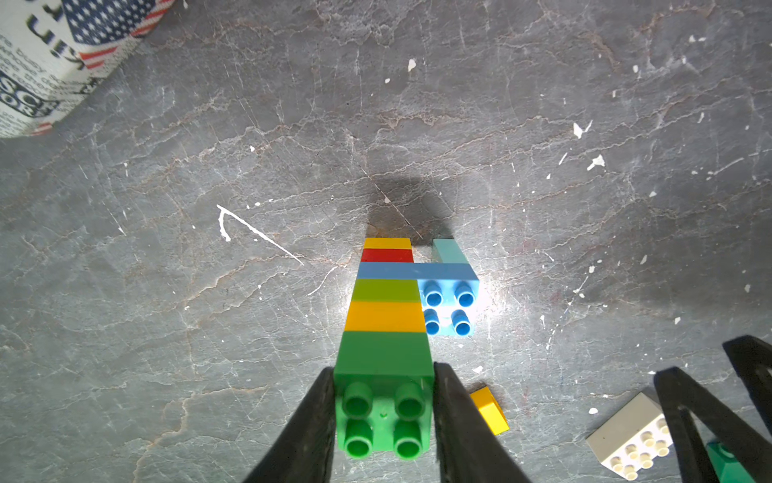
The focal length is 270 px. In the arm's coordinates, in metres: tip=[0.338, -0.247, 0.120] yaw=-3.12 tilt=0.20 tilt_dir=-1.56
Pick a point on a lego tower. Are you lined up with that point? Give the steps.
Lego tower: at (386, 313)
Going straight down, the gripper lands at: (385, 383)
Gap right in the image ≈ 0.000 m
Gap up in the image ≈ 0.016 m
Image right, in the arm's axes = (cos(yaw), sin(yaw)) = (cos(-3.12), sin(-3.12)) = (-1.000, -0.022)
Image up, in the arm's axes = (-sin(yaw), cos(yaw)) = (0.022, -1.000)
Move = gap right × image right + gap up × image up = 0.000 × (-1.000, -0.022) + 0.016 × (0.022, -1.000) = (0.000, -0.016) m
Target = tip + move = (0.338, -0.247) + (0.000, -0.016) = (0.338, -0.263) m
Distance to move = √(0.000² + (-0.016)²) = 0.016 m
Lined up (within 0.02 m)? 0.016 < 0.02, so yes
